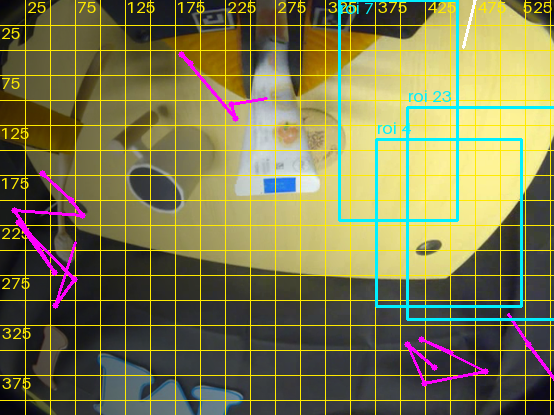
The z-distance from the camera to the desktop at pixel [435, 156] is 27.9 centimetres.
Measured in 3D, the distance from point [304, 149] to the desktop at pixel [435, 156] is 28.9 centimetres.
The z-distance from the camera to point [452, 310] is 57.7 centimetres.
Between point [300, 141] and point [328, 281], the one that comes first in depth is point [300, 141].
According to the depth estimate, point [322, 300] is 63.5 centimetres from the camera.
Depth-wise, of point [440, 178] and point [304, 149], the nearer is point [304, 149].
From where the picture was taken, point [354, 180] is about 33.9 centimetres away.
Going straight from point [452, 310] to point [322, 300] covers 49.2 centimetres.
